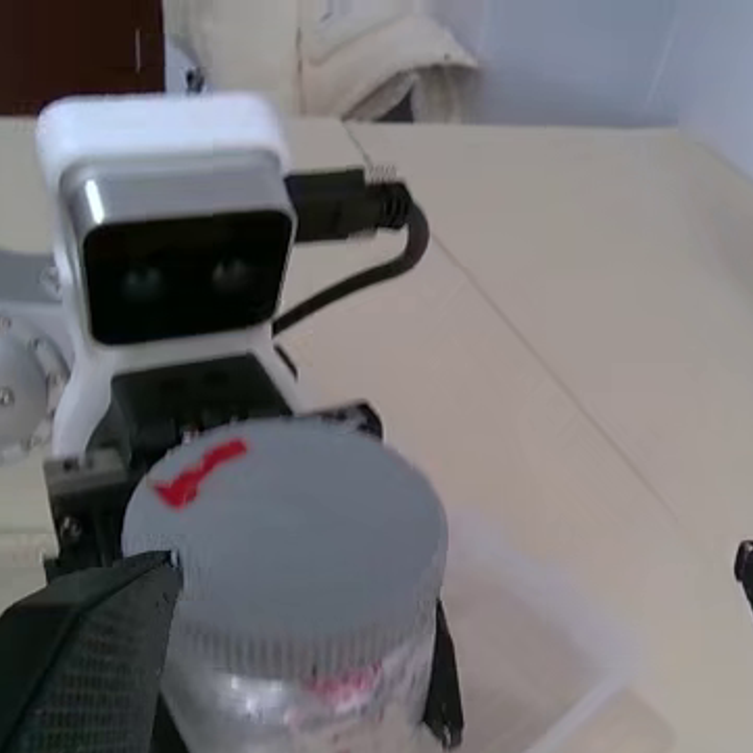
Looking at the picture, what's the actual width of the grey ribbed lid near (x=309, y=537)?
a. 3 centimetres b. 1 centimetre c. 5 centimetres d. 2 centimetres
c
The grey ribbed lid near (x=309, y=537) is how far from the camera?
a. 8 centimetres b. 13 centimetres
b
